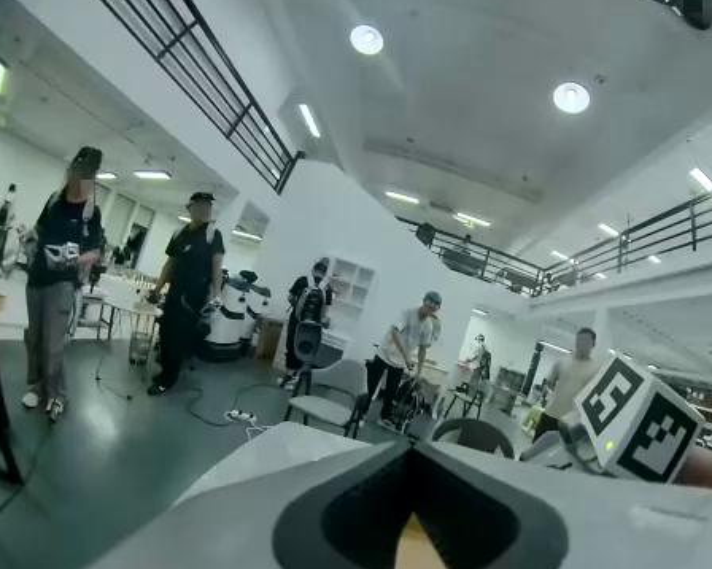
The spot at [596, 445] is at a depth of 8.2 cm.
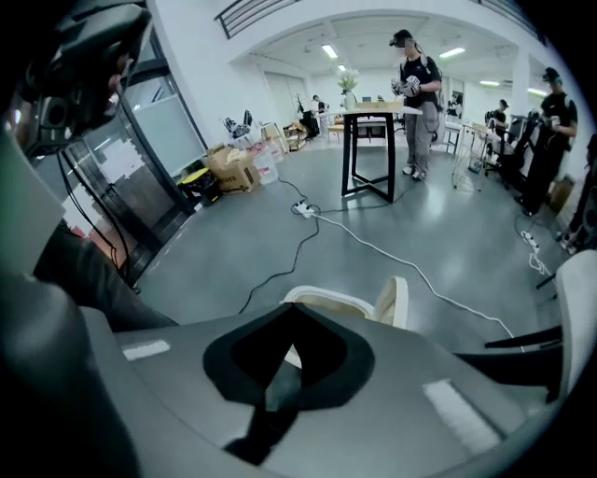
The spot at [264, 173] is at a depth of 185.4 cm.
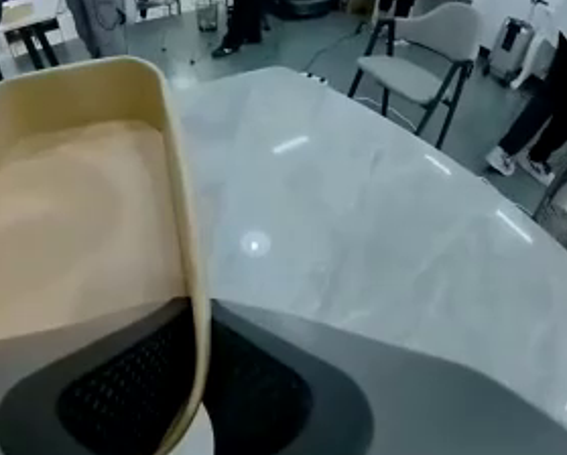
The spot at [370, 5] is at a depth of 281.2 cm.
